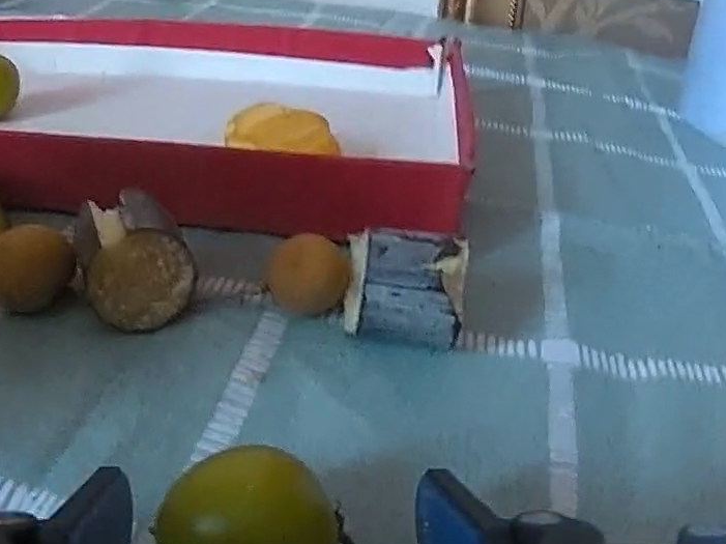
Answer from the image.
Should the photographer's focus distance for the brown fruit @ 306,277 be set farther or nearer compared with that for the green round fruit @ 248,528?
Farther.
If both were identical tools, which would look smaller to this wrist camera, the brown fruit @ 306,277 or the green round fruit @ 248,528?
The brown fruit.
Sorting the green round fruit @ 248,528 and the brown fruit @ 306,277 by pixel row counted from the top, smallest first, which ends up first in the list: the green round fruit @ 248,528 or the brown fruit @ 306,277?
The brown fruit.
